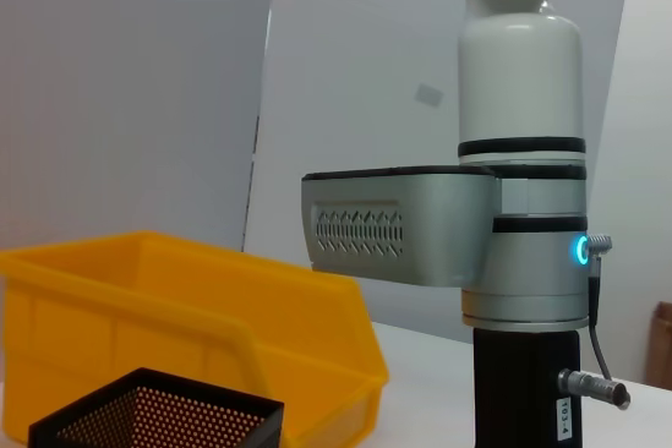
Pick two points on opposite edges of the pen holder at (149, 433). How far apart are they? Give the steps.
Physical size ≈ 9.5 cm
Edges: (29, 427), (282, 427)
Size in the image = 282 - 29 = 253 px
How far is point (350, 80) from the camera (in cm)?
87.8
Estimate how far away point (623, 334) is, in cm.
248.8
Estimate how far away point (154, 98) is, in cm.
68.6
